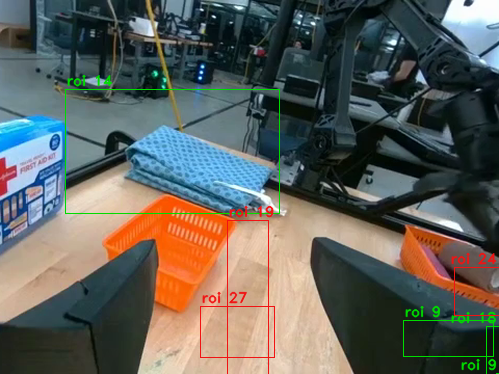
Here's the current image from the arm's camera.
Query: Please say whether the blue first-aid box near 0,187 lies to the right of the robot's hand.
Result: no
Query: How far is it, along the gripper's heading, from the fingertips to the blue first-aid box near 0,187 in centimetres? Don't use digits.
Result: twenty-three centimetres
